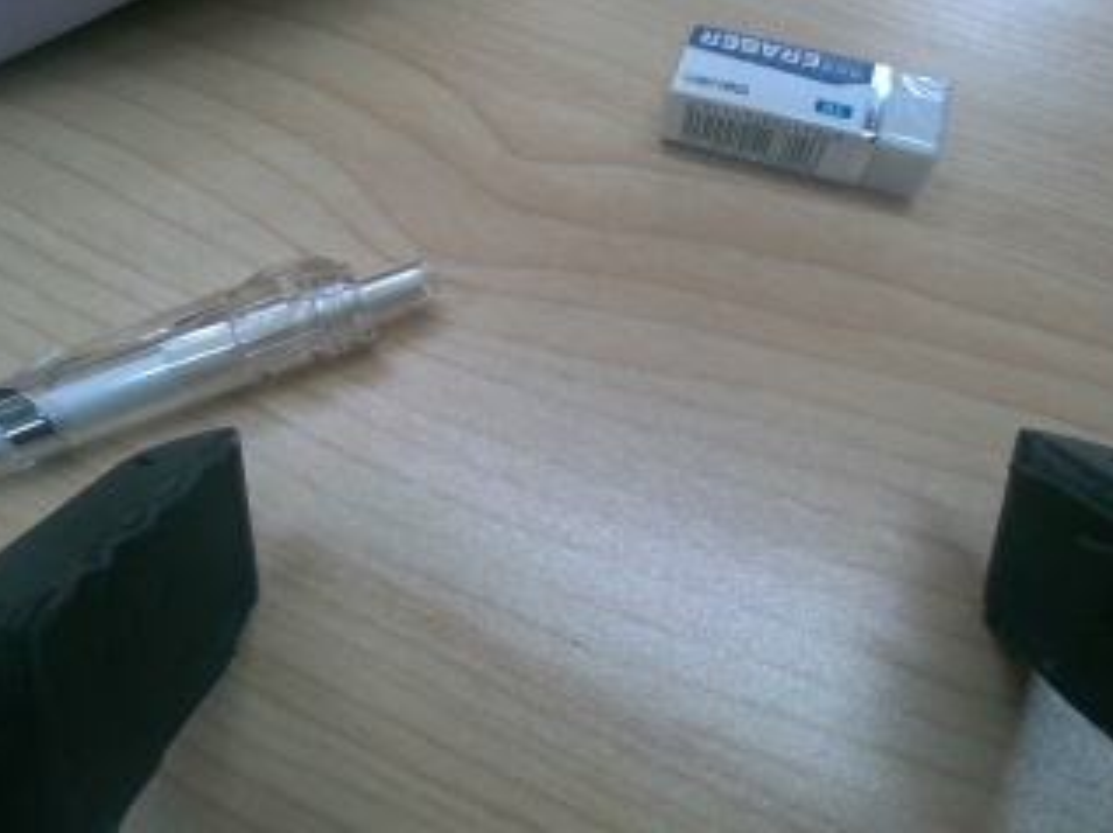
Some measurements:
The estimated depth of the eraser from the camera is 12.1cm.
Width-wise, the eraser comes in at 2.0cm.
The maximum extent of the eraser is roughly 4.3cm.
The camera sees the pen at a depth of 10.1cm.
